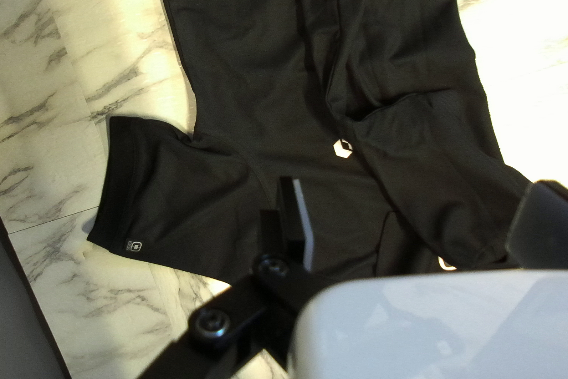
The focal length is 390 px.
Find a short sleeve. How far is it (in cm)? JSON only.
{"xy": [185, 200], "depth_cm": 44.3}
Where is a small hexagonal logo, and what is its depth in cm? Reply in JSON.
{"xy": [343, 149], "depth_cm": 41.8}
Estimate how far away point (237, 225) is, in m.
0.441
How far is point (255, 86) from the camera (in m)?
0.412
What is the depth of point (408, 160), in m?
0.412
